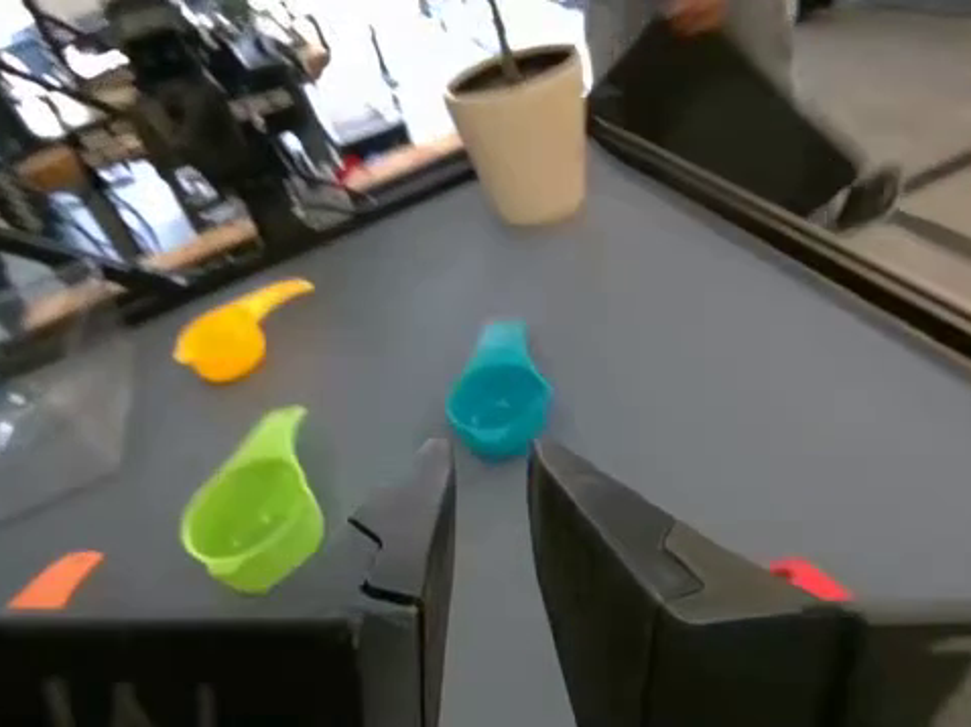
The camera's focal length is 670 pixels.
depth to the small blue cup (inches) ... 14.8
